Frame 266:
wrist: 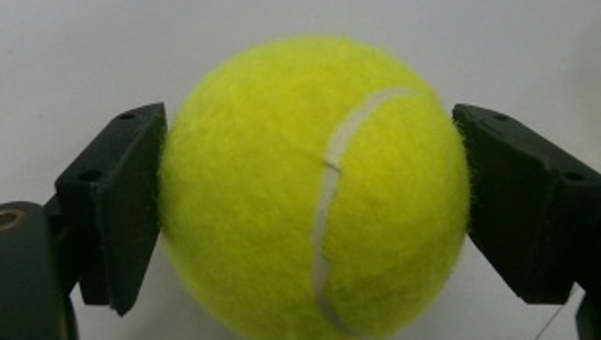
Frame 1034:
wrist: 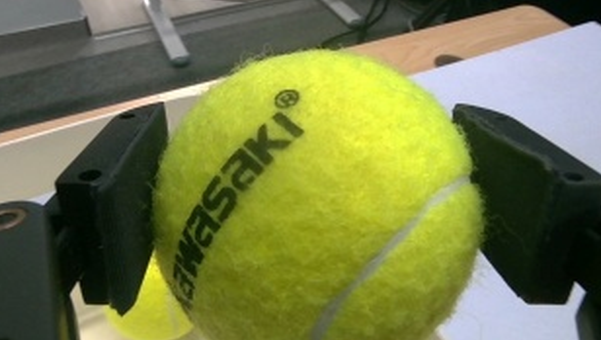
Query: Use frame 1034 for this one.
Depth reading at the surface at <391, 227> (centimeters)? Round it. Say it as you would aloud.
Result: seven centimetres
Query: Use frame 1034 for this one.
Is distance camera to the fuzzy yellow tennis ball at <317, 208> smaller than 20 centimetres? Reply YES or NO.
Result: YES
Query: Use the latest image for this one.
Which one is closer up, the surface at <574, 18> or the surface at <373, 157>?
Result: the surface at <373, 157>
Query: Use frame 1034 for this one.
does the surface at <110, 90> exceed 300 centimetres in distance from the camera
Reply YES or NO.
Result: NO
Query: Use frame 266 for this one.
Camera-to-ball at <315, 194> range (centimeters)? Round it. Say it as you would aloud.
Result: six centimetres
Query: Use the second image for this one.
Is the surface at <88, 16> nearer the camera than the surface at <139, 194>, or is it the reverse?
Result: the surface at <139, 194>
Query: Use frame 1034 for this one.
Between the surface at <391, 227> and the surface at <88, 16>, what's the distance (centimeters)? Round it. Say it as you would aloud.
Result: two hundred centimetres
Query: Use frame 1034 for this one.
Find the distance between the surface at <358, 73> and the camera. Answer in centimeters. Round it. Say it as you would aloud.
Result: eight centimetres
